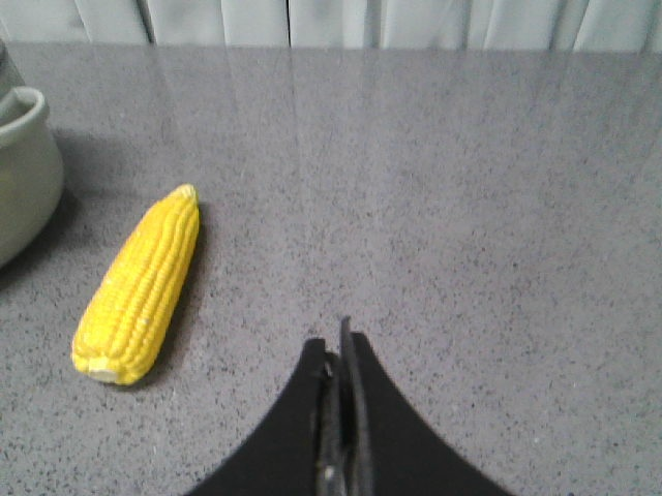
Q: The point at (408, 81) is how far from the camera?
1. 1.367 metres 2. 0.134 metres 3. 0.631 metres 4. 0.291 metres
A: 3
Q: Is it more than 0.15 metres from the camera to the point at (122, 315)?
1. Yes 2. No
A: 1
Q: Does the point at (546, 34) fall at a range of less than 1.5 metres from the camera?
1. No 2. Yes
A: 2
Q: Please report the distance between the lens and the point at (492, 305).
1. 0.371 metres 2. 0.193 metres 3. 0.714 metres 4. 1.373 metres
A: 1
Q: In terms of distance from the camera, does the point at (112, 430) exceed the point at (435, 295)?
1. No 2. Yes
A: 1
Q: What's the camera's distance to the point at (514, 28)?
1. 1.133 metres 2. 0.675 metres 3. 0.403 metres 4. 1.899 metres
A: 2
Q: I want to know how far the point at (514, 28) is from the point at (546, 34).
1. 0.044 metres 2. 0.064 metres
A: 1
